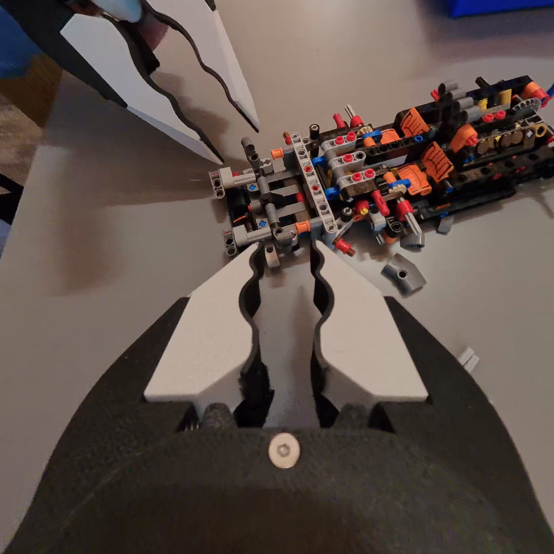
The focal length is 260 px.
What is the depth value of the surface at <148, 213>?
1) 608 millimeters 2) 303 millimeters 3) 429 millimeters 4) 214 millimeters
4
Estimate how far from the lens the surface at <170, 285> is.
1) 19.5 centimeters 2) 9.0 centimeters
1
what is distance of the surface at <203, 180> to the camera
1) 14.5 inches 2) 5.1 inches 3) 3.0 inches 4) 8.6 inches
4
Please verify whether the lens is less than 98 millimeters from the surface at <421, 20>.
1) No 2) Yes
1
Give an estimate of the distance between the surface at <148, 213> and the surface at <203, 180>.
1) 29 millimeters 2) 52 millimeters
2
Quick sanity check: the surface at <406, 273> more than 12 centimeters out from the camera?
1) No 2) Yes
2
